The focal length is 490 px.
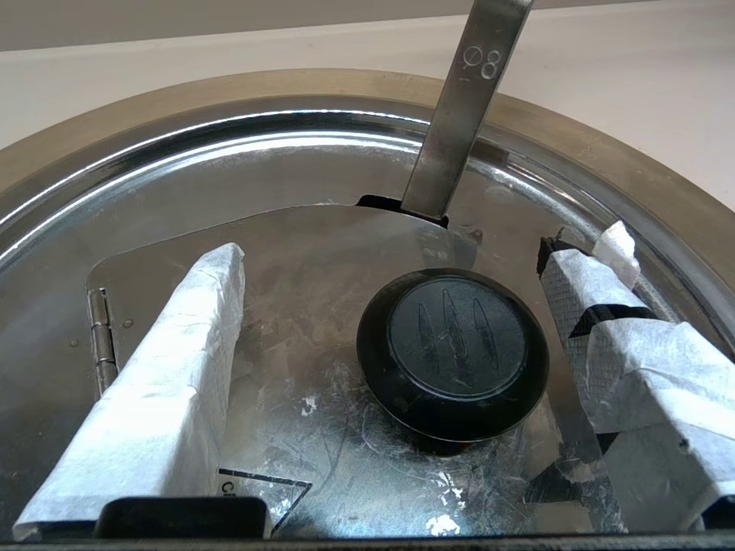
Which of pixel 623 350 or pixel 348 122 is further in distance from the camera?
pixel 348 122

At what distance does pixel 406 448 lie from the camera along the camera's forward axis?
120 mm

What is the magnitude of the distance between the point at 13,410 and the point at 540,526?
13.5cm

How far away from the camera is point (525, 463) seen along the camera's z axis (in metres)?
0.118

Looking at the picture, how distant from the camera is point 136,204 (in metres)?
0.164

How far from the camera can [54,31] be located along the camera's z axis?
0.211 meters

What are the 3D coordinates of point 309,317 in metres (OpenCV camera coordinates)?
(-0.016, 0.012, 0.139)

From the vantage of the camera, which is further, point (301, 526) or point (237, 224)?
point (237, 224)

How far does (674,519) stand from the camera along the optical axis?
0.222 ft

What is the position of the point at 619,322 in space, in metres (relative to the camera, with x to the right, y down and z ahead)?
(0.045, 0.008, 0.088)

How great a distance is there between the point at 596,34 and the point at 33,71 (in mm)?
254

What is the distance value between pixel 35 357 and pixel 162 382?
85 millimetres

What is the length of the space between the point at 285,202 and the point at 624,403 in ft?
0.391

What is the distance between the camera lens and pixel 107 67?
211mm

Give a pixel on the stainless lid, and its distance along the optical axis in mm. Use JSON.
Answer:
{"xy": [293, 305], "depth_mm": 142}

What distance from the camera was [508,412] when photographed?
10.2 centimetres

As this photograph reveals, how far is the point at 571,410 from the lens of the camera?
125mm

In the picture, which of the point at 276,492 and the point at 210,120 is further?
the point at 210,120
